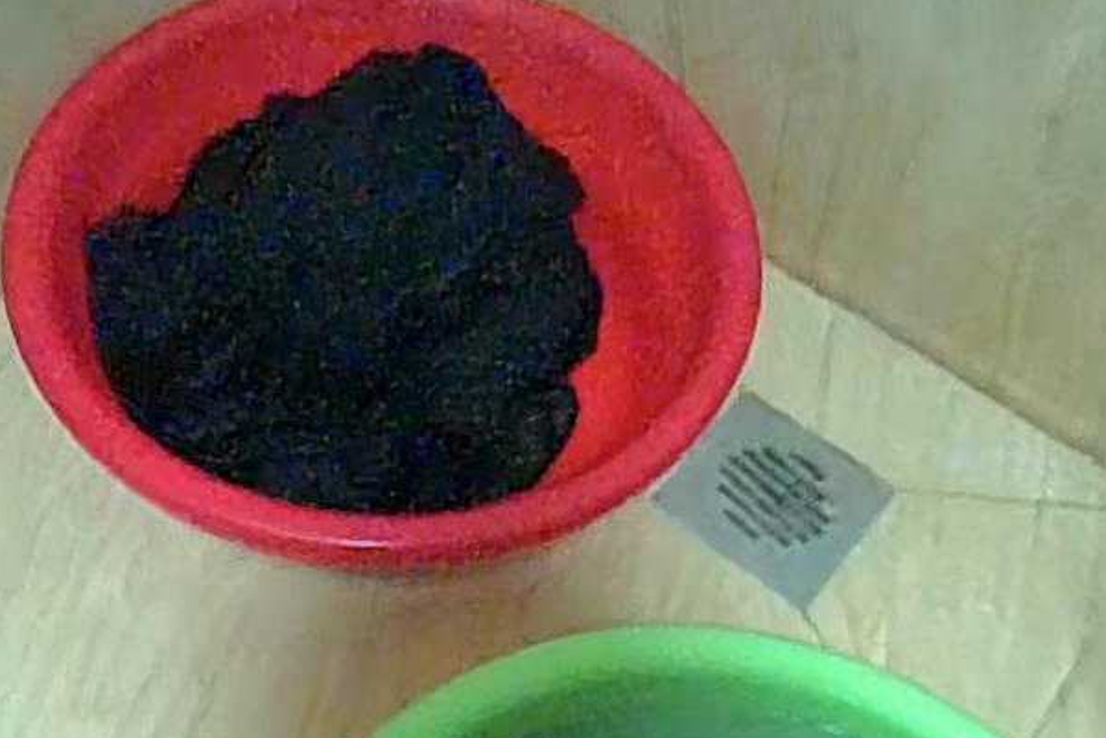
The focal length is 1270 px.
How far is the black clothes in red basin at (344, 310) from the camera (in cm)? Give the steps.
Edges: (86, 290), (602, 290)
Real span ≈ 28.4 cm
Span in the image = 602 - 86 = 516 px
Distance from the camera = focal length * real span / span in the image = 1270 * 28.4 / 516 = 69.9 cm
